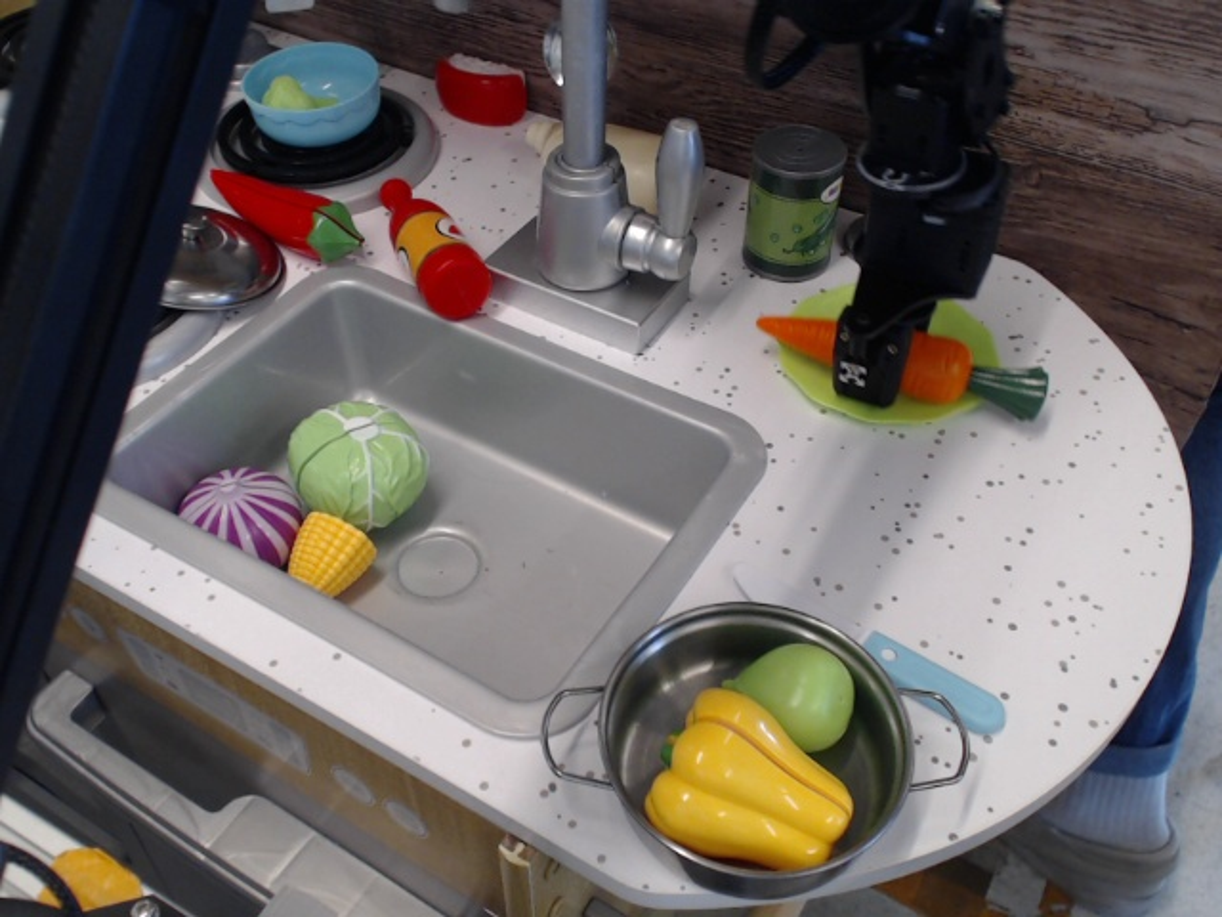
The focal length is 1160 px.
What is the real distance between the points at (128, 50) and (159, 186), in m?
0.019
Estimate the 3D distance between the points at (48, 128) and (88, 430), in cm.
4.3
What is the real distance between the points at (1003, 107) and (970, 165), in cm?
2.5
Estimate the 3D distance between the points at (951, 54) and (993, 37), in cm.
3.2
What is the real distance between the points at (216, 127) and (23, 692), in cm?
9.2
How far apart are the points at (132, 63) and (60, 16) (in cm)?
1.2
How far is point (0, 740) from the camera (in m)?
0.182
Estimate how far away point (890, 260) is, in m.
0.461
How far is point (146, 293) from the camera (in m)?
0.165
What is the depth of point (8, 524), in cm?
16.4
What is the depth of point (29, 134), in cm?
15.1
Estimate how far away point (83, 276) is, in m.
0.155
